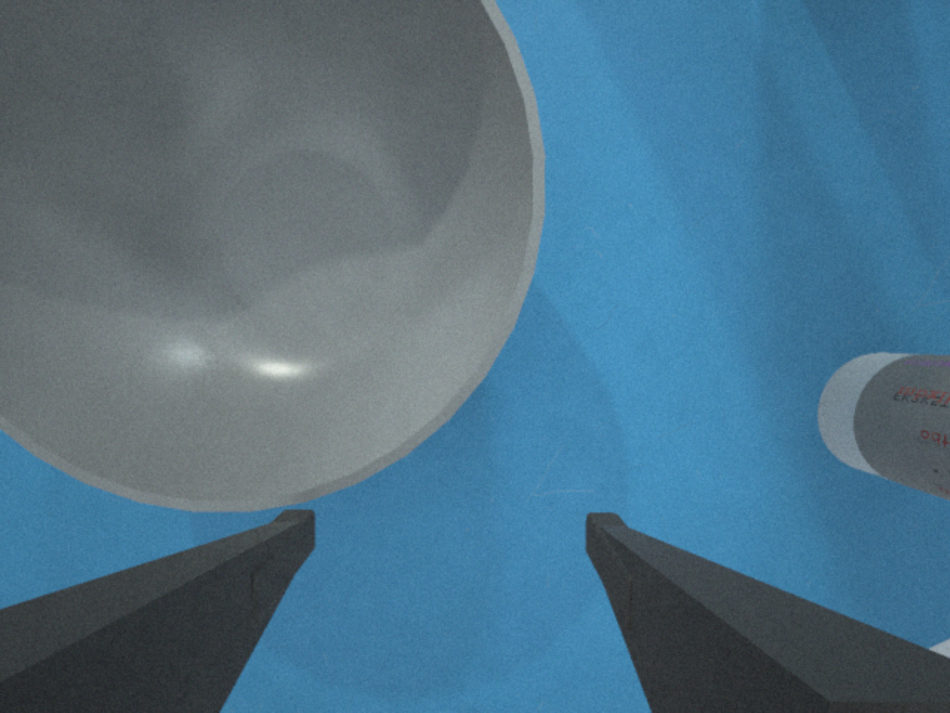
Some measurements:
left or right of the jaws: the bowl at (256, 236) left
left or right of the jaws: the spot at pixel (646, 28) right
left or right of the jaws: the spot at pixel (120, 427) left
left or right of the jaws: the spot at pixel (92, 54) left
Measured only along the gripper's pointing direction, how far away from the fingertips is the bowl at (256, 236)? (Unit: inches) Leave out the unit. 2.2
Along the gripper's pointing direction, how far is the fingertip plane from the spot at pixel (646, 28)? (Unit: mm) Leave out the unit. 60
